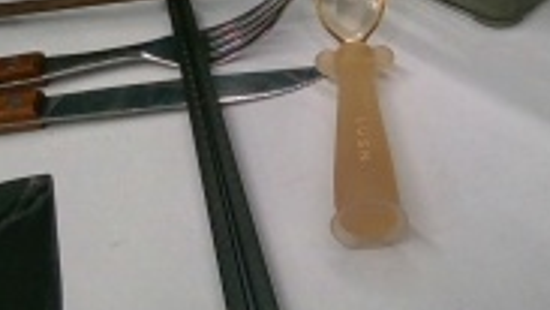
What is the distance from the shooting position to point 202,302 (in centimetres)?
18.0

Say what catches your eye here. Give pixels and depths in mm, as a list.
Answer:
- peach plastic spoon (359,136): 195 mm
- fork (154,52): 254 mm
- knife (139,97): 238 mm

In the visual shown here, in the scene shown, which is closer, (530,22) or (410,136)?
(410,136)

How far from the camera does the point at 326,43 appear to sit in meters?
0.25

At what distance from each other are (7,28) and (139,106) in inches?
3.84

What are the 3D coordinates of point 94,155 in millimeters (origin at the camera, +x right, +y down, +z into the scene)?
(-62, 0, 226)

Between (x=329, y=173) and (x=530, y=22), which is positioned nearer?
(x=329, y=173)

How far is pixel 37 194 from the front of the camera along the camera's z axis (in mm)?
82

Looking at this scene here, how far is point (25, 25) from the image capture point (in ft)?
0.95

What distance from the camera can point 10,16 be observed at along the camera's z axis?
0.30 m

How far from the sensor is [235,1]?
278 mm

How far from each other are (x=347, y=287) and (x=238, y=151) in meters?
0.06

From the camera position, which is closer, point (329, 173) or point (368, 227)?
point (368, 227)

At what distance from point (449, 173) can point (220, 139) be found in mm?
73

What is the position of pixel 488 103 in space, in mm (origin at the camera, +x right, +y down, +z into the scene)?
(71, -17, 214)

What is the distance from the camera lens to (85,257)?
7.73 inches

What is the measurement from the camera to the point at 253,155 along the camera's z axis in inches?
8.45

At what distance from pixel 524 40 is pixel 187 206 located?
0.437 feet
